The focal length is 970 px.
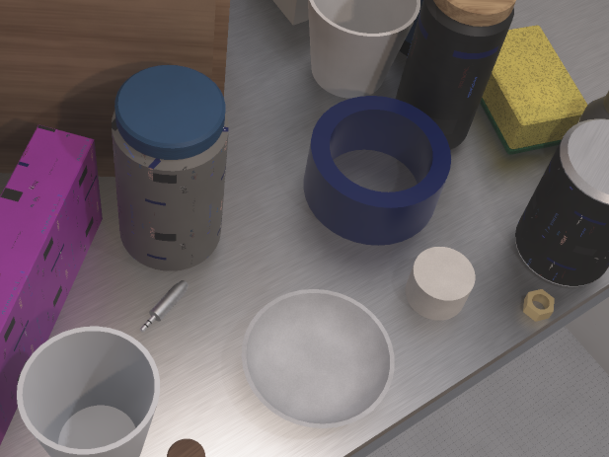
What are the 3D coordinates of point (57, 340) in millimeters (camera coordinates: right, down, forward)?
(-139, 63, 553)

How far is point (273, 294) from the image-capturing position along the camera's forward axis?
2.232 ft

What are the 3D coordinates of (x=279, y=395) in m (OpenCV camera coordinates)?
(-0.016, 0.109, 0.632)

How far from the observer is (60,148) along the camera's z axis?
61.7 cm

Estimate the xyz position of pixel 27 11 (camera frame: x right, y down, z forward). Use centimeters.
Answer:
(-16.4, -12.9, 58.3)

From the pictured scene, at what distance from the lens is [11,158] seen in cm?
69.8

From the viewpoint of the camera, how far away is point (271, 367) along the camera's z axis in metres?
0.64

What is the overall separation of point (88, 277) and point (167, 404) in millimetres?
109

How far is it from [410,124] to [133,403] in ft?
0.95

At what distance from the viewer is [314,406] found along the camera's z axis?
63.2cm

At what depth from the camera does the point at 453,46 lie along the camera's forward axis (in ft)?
2.20

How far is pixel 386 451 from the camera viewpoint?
4.535ft

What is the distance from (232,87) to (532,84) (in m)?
0.24

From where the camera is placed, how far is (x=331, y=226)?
712 millimetres

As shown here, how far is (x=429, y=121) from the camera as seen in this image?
0.72 m
